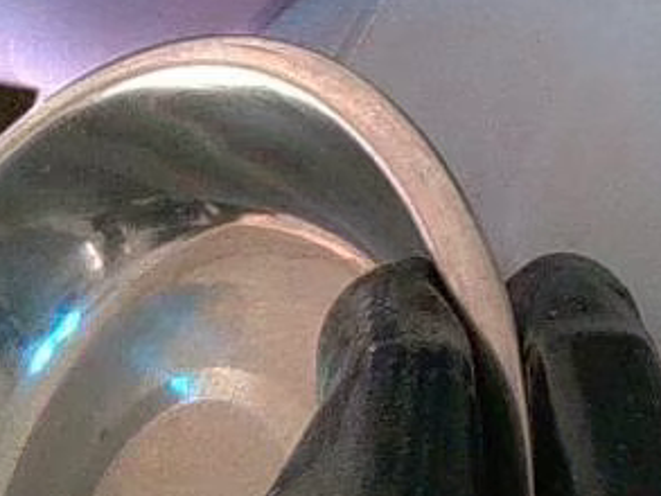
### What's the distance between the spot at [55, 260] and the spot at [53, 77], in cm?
3.3 cm

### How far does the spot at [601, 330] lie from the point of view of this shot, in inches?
3.0 in

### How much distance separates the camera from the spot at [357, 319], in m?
0.080 m

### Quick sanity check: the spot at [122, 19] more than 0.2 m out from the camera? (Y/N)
N

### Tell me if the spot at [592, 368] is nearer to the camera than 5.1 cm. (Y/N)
N

